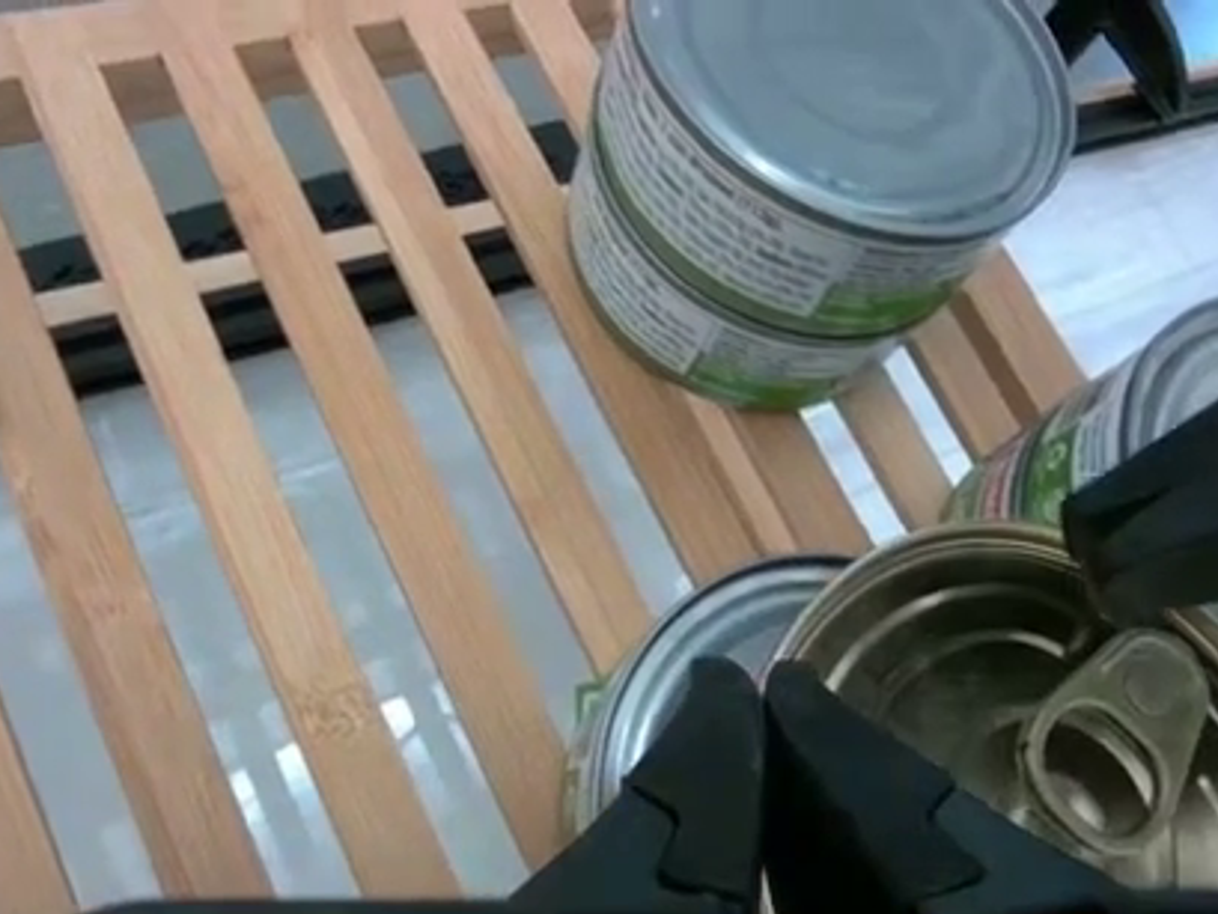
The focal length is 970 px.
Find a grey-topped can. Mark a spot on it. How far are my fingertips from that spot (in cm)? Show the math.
Where the fingertips would meet: at (750, 712), depth ≈ 11.0 cm
Grey-topped can: at (835, 135), depth ≈ 16.3 cm
Ahead = object depth − fingertip depth = 16.3 − 11.0 = 5.3 cm
Right of the fingertips ≈ 1.9 cm
Down from the fingertips ≈ -8.9 cm
Straight-line distance = √(ahead² + right² + down²) = √(5.3² + 1.9² + (-8.9)²) = 10.5 cm
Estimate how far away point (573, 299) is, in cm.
21.4
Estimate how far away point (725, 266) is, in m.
0.171
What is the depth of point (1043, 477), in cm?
18.3
